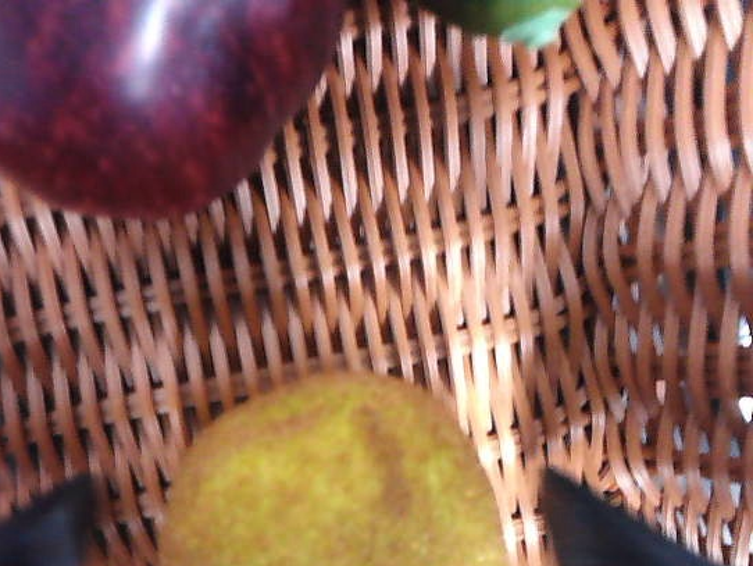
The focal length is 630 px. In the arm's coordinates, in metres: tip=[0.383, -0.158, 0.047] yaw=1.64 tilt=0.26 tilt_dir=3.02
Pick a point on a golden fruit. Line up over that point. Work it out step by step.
Golden fruit: at (338, 536)
Going straight down, the gripper lands at: (323, 486)
Error right in the picture ≈ 0.000 m
Error up in the picture ≈ 0.005 m, ignoring height (the point only appears below the landing spot because of the viewpoint)
Picture right, in the arm's axes = (cos(yaw), sin(yaw)) = (cos(1.64), sin(1.64)) = (-0.069, 0.998)
Picture up, in the arm's axes = (-sin(yaw), cos(yaw)) = (-0.998, -0.069)
Move = error right × picture right + error up × picture up = 0.000 × (-0.069, 0.998) + 0.005 × (-0.998, -0.069) = (-0.005, 0.000) m
Target = tip + move = (0.383, -0.158) + (-0.005, 0.000) = (0.378, -0.158) m
Length of the move = √((-0.005)² + 0.000²) = 0.005 m
Lined up before moving (within 0.02 m)? 0.005 < 0.02, so yes
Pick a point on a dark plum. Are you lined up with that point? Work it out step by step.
Dark plum: at (102, 84)
Going straight down, the gripper lands at: (323, 486)
Error right in the picture ≈ -0.027 m
Error up in the picture ≈ 0.063 m
Picture right, in the arm's axes = (cos(yaw), sin(yaw)) = (cos(1.64), sin(1.64)) = (-0.069, 0.998)
Picture up, in the arm's axes = (-sin(yaw), cos(yaw)) = (-0.998, -0.069)
Move = error right × picture right + error up × picture up = -0.027 × (-0.069, 0.998) + 0.063 × (-0.998, -0.069) = (-0.061, -0.031) m
Target = tip + move = (0.383, -0.158) + (-0.061, -0.031) = (0.322, -0.189) m
Length of the move = √((-0.061)² + (-0.031)²) = 0.068 m
Lined up (within 0.02 m)? 0.068 ≥ 0.02, so no
